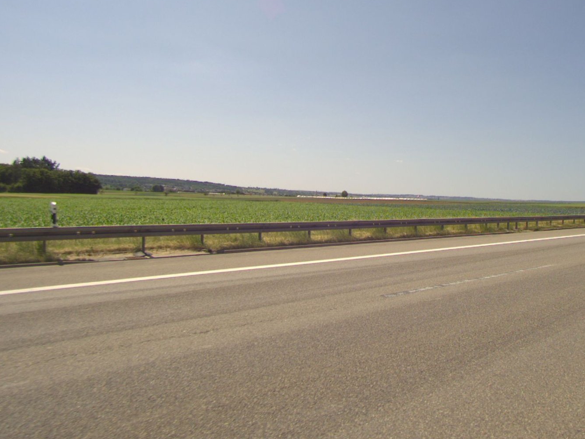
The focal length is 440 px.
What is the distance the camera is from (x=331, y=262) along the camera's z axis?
1090cm

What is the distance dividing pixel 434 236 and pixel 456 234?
1684 mm

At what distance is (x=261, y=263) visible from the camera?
10758mm

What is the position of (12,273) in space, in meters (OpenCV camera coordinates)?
(-5.64, 1.04, 9.42)

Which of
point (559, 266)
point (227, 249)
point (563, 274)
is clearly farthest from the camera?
point (227, 249)

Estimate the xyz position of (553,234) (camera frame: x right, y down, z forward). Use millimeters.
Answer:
(12715, 742, 20254)

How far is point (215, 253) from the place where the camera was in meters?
12.8

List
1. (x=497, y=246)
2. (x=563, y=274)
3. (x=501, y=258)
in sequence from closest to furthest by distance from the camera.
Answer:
1. (x=563, y=274)
2. (x=501, y=258)
3. (x=497, y=246)

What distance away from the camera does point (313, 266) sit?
10253mm

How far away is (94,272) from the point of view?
9.51 m

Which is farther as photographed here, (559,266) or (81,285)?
(559,266)

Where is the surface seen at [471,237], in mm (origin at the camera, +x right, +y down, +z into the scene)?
(7953, 782, 18760)

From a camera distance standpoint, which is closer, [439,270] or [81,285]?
[81,285]

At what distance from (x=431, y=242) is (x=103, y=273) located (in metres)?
11.5

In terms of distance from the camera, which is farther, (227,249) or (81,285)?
(227,249)

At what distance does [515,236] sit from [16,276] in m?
18.6

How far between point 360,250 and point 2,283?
29.6 feet

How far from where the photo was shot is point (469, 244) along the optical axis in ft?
51.8

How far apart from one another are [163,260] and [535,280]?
8.59 meters

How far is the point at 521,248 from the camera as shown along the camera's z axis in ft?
46.4

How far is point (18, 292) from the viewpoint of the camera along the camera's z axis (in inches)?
293

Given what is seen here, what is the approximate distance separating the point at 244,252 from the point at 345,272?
14.4 ft

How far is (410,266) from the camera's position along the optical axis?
10111 mm
